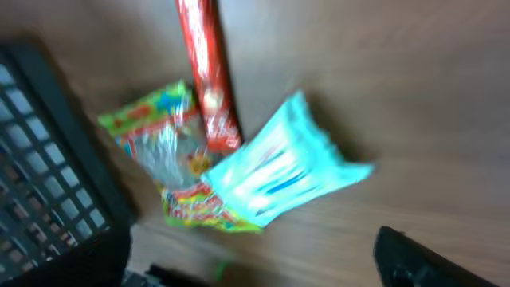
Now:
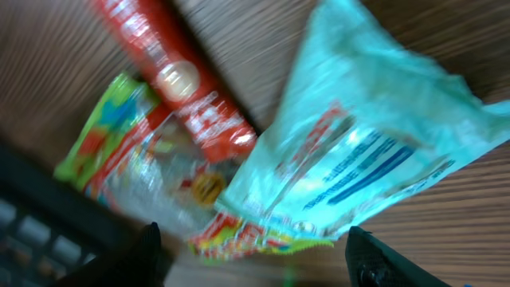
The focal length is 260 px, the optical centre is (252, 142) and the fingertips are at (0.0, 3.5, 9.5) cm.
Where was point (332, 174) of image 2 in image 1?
[272, 174]
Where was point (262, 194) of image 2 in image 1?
[232, 176]
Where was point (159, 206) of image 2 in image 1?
[166, 165]
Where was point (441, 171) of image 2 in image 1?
[316, 190]
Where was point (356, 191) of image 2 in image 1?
[281, 189]
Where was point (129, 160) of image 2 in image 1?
[163, 130]
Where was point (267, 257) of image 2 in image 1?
[214, 233]
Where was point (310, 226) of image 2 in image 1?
[252, 205]
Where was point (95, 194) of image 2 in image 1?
[122, 144]
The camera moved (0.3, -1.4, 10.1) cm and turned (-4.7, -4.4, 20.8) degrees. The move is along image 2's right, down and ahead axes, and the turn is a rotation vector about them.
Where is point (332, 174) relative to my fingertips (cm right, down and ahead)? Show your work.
Same point in image 1: (272, 174)
Lens distortion: small
With the camera's turn undone = (272, 174) rotated by (4.7, 4.4, -20.8) degrees = (298, 140)
Parallax in x = 298 − 332 = -34 px
Pixels from centre = 298 − 252 = 46 px
Depth = (focal length × move right − pixels from centre × move ahead) / parallax = (260 × 0.3 − 46 × 10.1) / (-34) = (78 − 464.6) / (-34) = -386.6 / (-34) = 11.4 cm
Right of the camera = (x − centre x) × depth / focal length = (332 − 252) × 11.4 / 260 = 3.5 cm
Down from the camera = (y − centre y) × depth / focal length = (174 − 142) × 11.4 / 260 = 1.4 cm
From the fingertips = (right, down, depth) − fingertips = (3.5, 1.4, 11.4) − (0.0, 3.5, 9.5) = (3.5, -2.1, 1.9) cm
Would the fingertips close on that exact spot? no
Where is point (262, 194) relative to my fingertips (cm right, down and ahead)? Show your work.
Same point in image 1: (232, 176)
Lens distortion: small
With the camera's turn undone = (232, 176) rotated by (4.7, 4.4, -20.8) degrees = (261, 156)
Parallax in y = 156 − 194 = -38 px
Pixels from centre = 156 − 142 = 14 px
Depth = (focal length × move down − pixels from centre × move ahead) / parallax = (260 × (-1.4) − 14 × 10.1) / (-38) = (-364 − 141.4) / (-38) = -505.4 / (-38) = 13.3 cm
Right of the camera = (x − centre x) × depth / focal length = (262 − 252) × 13.3 / 260 = 0.5 cm
Down from the camera = (y − centre y) × depth / focal length = (194 − 142) × 13.3 / 260 = 2.7 cm
From the fingertips = (right, down, depth) − fingertips = (0.5, 2.7, 13.3) − (0.0, 3.5, 9.5) = (0.5, -0.8, 3.8) cm
Would the fingertips close on that exact spot? no
